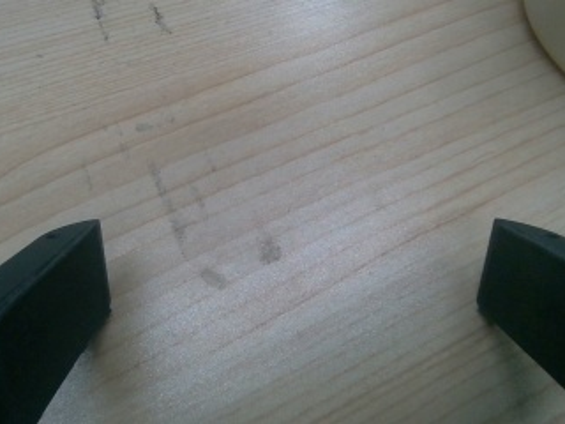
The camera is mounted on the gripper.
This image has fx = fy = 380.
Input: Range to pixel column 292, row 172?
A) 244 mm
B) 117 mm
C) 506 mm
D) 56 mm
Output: B
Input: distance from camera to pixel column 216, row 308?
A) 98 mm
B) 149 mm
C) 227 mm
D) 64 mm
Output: A
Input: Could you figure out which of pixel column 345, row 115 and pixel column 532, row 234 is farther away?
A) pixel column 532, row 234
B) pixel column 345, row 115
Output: B
